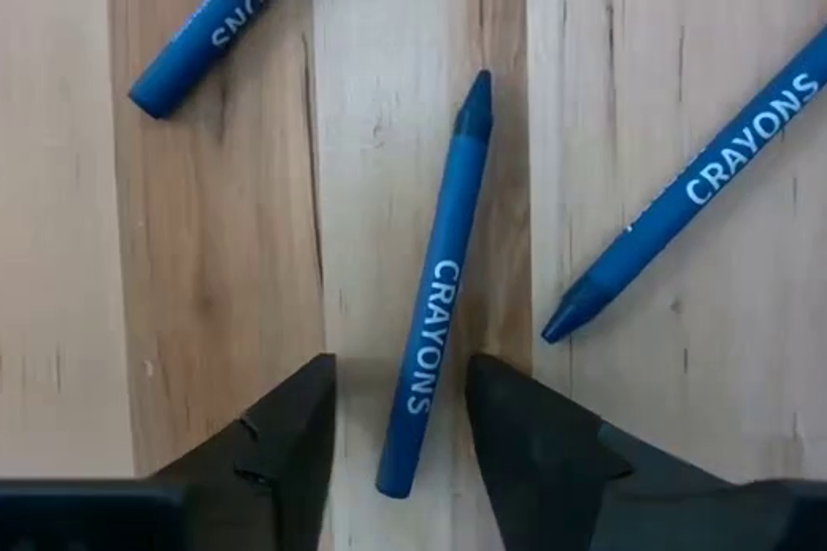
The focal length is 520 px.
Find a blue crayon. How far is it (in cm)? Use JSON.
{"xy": [432, 302], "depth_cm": 10.0}
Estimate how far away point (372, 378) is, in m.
0.111
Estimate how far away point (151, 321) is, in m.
0.113
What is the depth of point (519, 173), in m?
0.107
